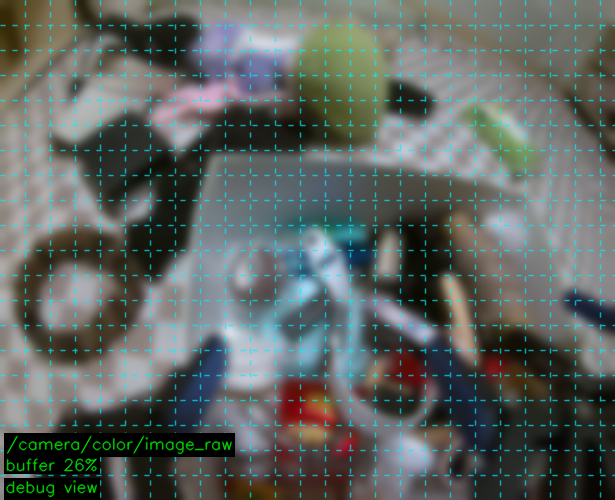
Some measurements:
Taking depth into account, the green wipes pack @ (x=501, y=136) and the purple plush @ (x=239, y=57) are 49.0 cm apart.
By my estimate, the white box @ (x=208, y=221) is 19.1 cm from the camera.
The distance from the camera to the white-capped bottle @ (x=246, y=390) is 15.5 cm.
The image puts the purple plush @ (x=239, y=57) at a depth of 37.4 cm.
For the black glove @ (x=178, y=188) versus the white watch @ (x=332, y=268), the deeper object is the black glove.
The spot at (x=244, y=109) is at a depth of 36.1 cm.
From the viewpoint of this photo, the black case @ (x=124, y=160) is 26.5 cm away.
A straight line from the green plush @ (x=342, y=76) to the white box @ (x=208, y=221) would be 22.1 cm long.
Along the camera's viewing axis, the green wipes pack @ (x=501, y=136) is 43.0 cm out.
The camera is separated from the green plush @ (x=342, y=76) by 27.8 cm.
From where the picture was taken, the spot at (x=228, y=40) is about 35.3 cm away.
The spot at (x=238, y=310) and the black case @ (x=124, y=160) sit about 21.6 cm from each other.
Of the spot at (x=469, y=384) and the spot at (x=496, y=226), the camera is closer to the spot at (x=469, y=384).
